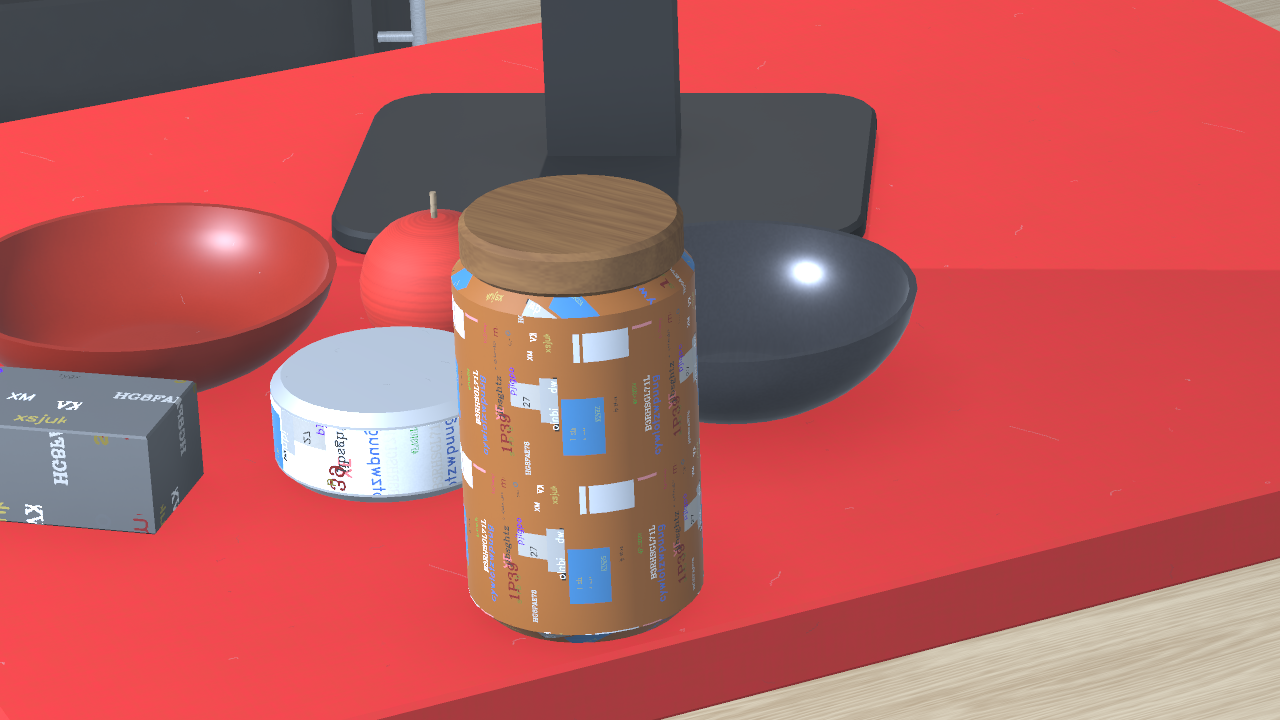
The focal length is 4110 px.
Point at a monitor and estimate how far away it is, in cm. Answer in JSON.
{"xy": [617, 133], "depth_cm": 173.6}
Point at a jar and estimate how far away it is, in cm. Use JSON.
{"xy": [578, 407], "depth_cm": 131.7}
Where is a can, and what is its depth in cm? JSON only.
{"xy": [370, 415], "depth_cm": 144.7}
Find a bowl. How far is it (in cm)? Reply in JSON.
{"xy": [160, 291], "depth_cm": 162.1}
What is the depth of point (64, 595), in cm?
140.2
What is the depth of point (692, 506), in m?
1.36
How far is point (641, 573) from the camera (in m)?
1.35
